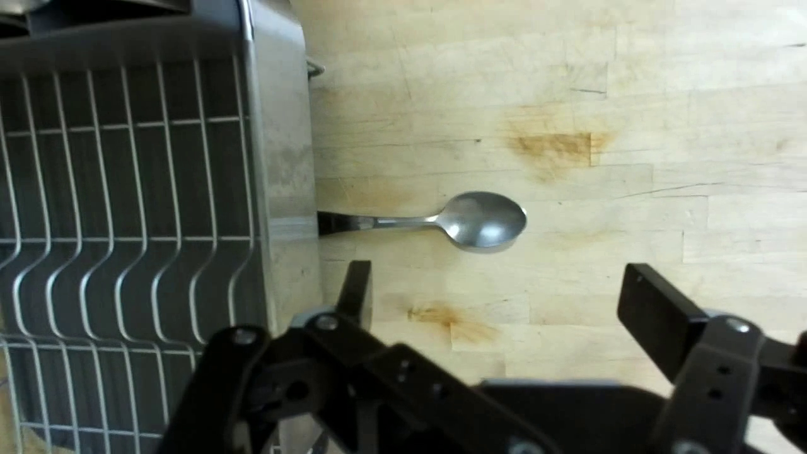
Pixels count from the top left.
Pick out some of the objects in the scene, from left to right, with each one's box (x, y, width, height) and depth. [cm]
metal dish rack: [0, 0, 322, 453], 34.7 cm
silver metal spoon: [318, 192, 208, 56], 34.9 cm

